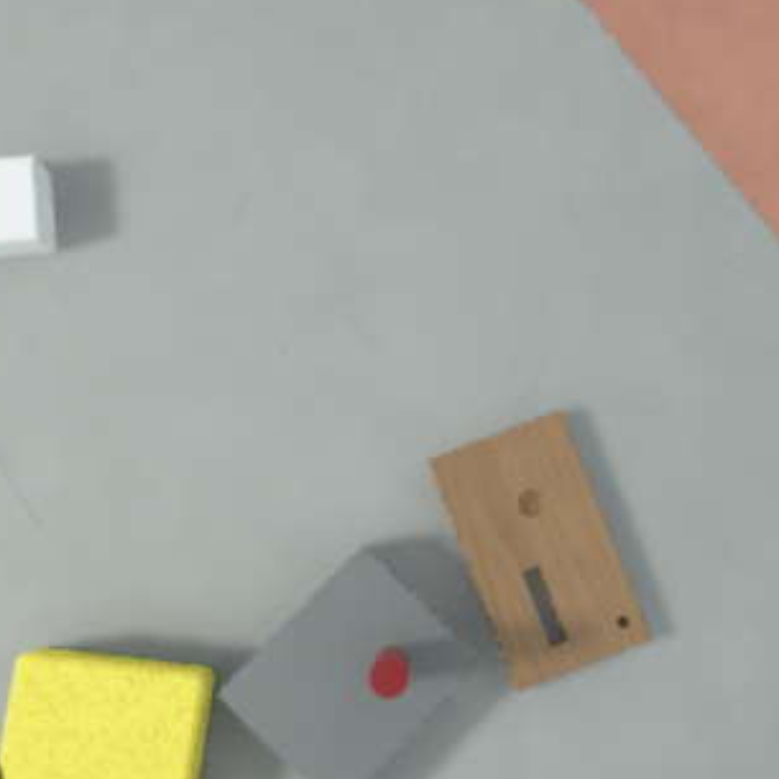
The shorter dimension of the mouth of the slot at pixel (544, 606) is 0.8 centimeters.
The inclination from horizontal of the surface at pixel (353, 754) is 0°.
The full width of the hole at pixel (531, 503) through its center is 1.1 centimeters.
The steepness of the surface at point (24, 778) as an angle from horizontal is 0°.
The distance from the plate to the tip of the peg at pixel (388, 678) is 4.0 centimeters.
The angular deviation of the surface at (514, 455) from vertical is 90°.
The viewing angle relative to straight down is 9°.
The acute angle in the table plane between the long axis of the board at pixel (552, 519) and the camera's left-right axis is 70°.
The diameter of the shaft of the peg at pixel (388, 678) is 1.4 centimeters.
